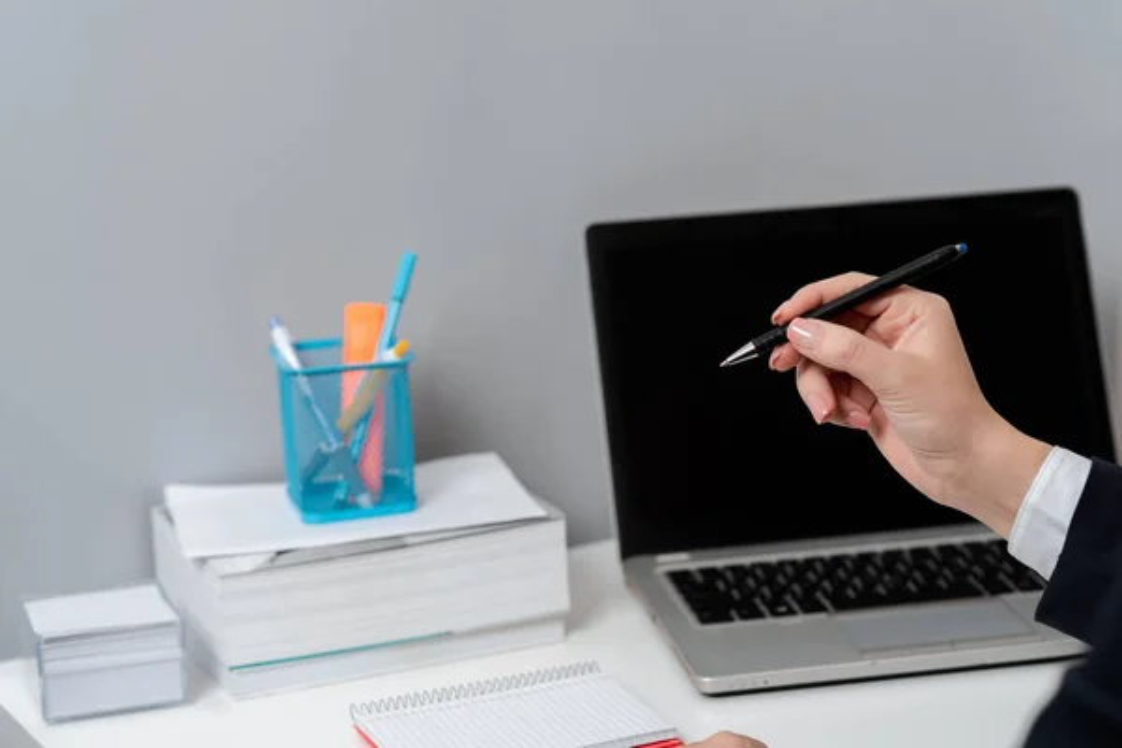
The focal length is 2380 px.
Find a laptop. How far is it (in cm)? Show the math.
Location: (825, 496)
Edges: (683, 664), (1001, 193)
Size in the image = √((1001 - 683)² + (664 - 193)²) = 568 px
Real size ≈ 36.7 cm
Depth = focal length × real size / size in the image = 2380 × 36.7 / 568 = 153.8 cm
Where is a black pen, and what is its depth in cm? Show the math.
Location: (851, 300)
Edges: (722, 363), (965, 245)
Size in the image = √((965 - 722)² + (363 - 245)²) = 270 px
Real size ≈ 14.7 cm
Depth = focal length × real size / size in the image = 2380 × 14.7 / 270 = 129.6 cm
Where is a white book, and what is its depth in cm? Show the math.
Location: (369, 593)
Edges: (178, 608), (567, 575)
Size in the image = √((567 - 178)² + (608 - 575)²) = 390 px
Real size ≈ 22.8 cm
Depth = focal length × real size / size in the image = 2380 × 22.8 / 390 = 139.1 cm
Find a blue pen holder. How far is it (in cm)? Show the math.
Location: (337, 449)
Edges: (318, 339), (365, 515)
Size in the image = √((365 - 318)² + (515 - 339)²) = 182 px
Real size ≈ 10.9 cm
Depth = focal length × real size / size in the image = 2380 × 10.9 / 182 = 142.5 cm
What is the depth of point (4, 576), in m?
1.47
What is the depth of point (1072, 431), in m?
1.57
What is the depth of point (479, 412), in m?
1.59
